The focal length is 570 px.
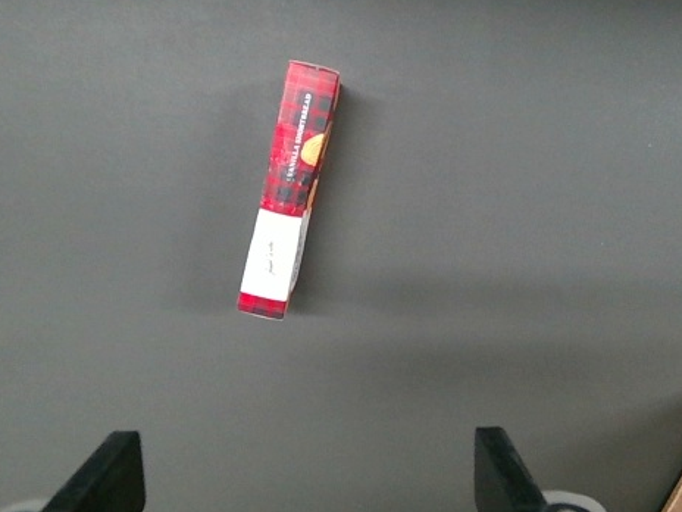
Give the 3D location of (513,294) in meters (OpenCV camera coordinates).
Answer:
(0.171, 0.038, 0.563)

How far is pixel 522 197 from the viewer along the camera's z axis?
544 millimetres

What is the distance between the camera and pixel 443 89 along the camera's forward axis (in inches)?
20.57

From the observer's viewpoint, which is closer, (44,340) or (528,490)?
(528,490)

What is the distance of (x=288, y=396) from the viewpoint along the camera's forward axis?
1.910 ft

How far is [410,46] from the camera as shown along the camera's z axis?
20.27 inches

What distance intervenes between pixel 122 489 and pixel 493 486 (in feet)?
0.267

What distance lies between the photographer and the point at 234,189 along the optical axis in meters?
0.538

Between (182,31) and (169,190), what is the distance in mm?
144

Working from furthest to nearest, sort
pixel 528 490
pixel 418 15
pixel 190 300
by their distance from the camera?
pixel 190 300, pixel 418 15, pixel 528 490

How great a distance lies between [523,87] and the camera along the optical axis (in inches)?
20.59

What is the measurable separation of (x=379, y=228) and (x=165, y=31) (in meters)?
0.265

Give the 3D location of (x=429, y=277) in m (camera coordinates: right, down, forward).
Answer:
(0.087, 0.021, 0.559)

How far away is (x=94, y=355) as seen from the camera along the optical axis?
57.2cm

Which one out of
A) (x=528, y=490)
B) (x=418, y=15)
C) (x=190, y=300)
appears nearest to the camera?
(x=528, y=490)

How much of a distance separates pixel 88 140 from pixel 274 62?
187mm

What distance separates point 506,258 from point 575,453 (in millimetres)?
229

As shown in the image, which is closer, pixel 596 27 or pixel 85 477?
pixel 85 477

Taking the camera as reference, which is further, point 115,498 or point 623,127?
point 623,127

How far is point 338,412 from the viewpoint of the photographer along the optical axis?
587 millimetres

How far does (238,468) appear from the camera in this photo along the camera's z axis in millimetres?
599

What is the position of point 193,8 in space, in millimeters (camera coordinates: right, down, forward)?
(-132, -221, 507)

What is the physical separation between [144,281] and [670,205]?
518mm
